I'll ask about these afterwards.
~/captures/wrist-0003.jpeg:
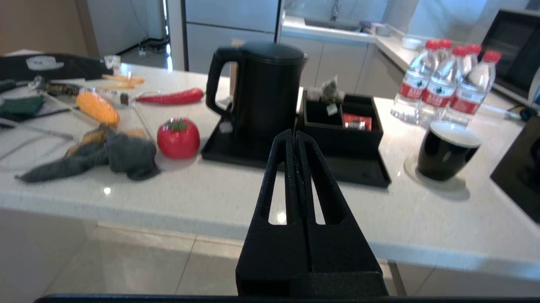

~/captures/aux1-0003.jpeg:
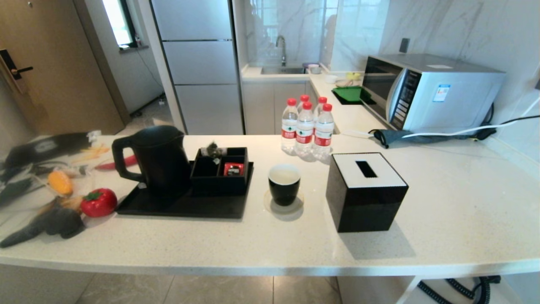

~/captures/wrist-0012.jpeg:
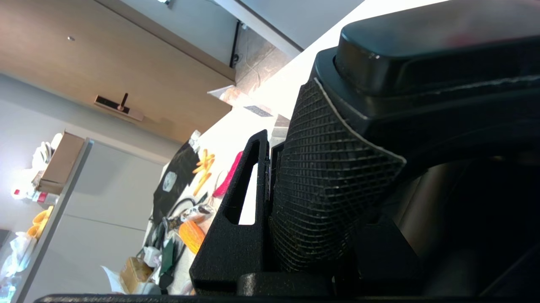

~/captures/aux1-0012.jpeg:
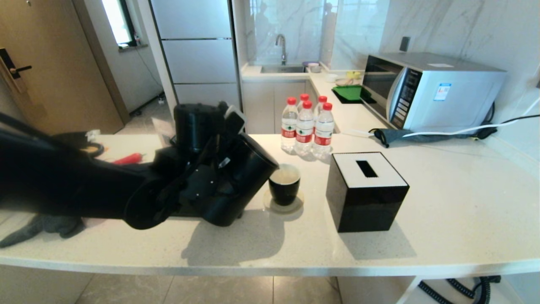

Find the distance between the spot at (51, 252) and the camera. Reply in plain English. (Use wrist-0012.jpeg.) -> That's 150.0 cm.
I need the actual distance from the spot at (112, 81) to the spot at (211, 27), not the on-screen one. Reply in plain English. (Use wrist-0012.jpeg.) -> Close to 168.9 cm.
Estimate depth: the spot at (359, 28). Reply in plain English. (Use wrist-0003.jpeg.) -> Approximately 214.5 cm.
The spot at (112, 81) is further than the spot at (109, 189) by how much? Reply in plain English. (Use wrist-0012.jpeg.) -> Looks like 40.1 cm.
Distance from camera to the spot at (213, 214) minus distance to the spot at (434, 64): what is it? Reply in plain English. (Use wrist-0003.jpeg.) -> That's about -28.4 cm.
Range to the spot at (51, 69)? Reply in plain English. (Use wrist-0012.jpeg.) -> 193.5 cm, roughly.
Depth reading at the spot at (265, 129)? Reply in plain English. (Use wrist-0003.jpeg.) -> Roughly 55.1 cm.
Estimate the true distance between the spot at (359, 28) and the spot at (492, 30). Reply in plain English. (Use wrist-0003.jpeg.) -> My estimate is 122.5 cm.
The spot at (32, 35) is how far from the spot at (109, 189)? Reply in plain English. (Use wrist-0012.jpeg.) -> ~125.9 cm
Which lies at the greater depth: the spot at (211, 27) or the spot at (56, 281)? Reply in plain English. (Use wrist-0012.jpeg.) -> the spot at (211, 27)
